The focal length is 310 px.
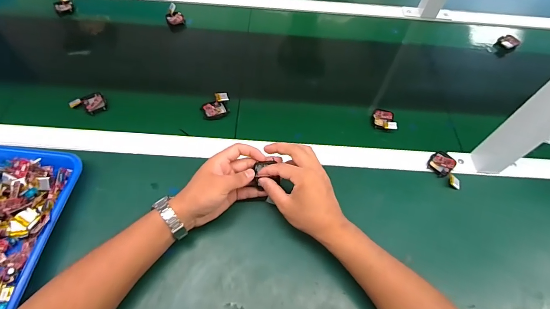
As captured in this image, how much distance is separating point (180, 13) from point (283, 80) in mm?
627

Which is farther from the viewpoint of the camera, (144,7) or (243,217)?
(144,7)

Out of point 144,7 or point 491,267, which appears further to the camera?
point 144,7

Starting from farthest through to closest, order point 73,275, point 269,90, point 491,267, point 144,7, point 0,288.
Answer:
point 269,90, point 144,7, point 491,267, point 0,288, point 73,275

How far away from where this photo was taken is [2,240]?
0.406 meters

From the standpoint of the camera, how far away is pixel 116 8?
106.3 cm

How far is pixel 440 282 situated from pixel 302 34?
102.4 centimetres

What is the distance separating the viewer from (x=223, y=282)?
40.9cm

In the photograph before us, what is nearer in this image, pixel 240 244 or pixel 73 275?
pixel 73 275

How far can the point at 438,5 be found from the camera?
709 millimetres

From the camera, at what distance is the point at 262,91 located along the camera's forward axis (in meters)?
1.310

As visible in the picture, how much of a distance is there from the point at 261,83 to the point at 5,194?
0.996 meters

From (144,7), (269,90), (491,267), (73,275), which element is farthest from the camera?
(269,90)

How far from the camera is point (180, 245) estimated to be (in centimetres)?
42.4

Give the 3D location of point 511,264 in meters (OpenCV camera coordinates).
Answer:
(0.346, 0.161, 0.448)

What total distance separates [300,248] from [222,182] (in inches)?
5.80

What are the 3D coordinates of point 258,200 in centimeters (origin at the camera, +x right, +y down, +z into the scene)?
(-2.5, 7.0, 46.4)

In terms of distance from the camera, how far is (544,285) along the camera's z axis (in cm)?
42.9

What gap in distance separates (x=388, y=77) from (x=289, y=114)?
0.446m

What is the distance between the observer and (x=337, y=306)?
1.317ft

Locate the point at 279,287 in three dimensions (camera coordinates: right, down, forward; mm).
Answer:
(6, 178, 409)

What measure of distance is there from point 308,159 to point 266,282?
0.175 meters

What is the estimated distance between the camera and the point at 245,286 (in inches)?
16.07
